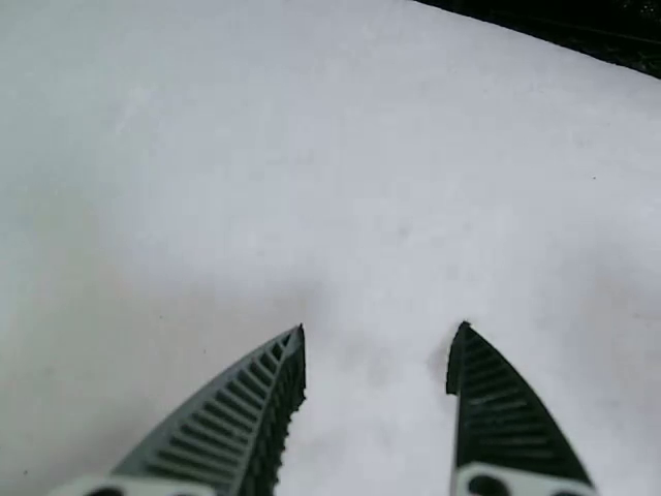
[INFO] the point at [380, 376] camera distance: 184 mm
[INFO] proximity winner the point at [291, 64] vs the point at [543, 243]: the point at [543, 243]
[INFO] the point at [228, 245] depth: 206 mm
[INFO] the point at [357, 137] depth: 242 mm
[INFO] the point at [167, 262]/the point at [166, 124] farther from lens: the point at [166, 124]
